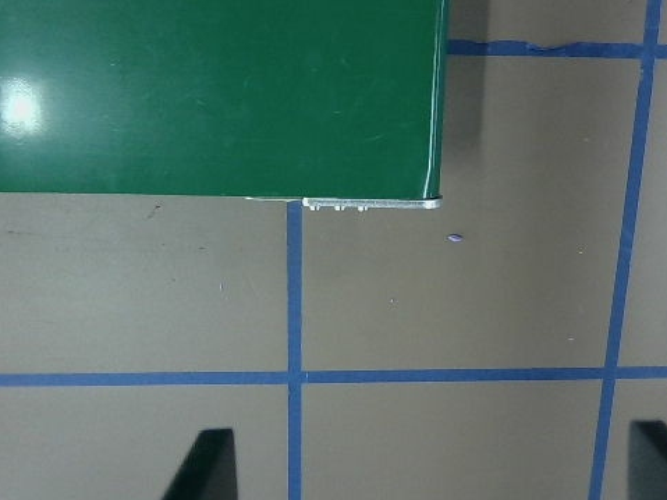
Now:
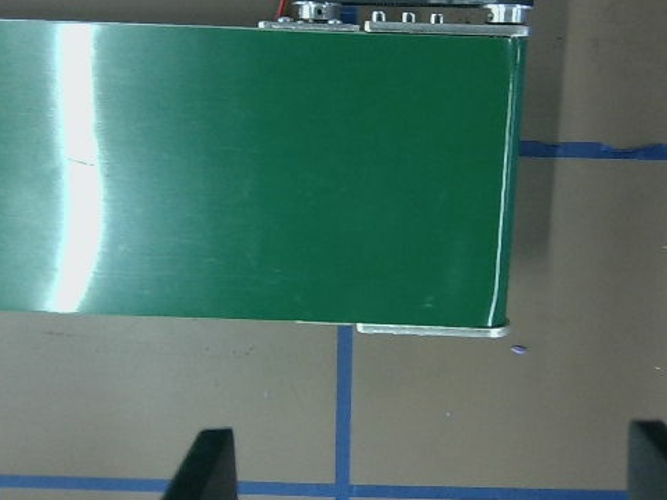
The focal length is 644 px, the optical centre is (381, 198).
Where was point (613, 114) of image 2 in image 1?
[537, 14]
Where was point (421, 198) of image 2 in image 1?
[360, 76]
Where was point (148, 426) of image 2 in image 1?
[108, 321]
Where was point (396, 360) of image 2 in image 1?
[343, 250]
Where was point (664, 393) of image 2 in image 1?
[588, 276]
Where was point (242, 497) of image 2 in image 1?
[201, 387]
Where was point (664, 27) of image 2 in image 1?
out of view
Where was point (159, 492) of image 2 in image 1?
[120, 385]
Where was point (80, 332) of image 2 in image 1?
[40, 229]
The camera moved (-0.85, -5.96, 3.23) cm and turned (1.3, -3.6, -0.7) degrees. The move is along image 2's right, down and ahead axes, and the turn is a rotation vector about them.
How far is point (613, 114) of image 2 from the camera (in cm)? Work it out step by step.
Same point in image 1: (537, 14)
Lens distortion: small
With the camera's turn undone = (537, 14) rotated by (-1.3, 3.6, 0.7) degrees = (582, 29)
Parallax in y = 29 - 114 = -85 px
Pixels from centre = 29 - 198 = -169 px
Depth = (focal length * move down - pixels from centre * move ahead) / parallax = (644 * (-5.96) - (-169) * 3.23) / (-85) = (-3838.24 - (-545.87)) / (-85) = -3292.37 / (-85) = 38.7 cm
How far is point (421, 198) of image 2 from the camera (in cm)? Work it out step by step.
Same point in image 1: (360, 76)
Lens distortion: small
With the camera's turn undone = (360, 76) rotated by (-1.3, 3.6, 0.7) degrees = (402, 91)
Parallax in y = 91 - 198 = -107 px
Pixels from centre = 91 - 198 = -107 px
Depth = (focal length * move down - pixels from centre * move ahead) / parallax = (644 * (-5.96) - (-107) * 3.23) / (-107) = (-3838.24 - (-345.61)) / (-107) = -3492.63 / (-107) = 32.6 cm
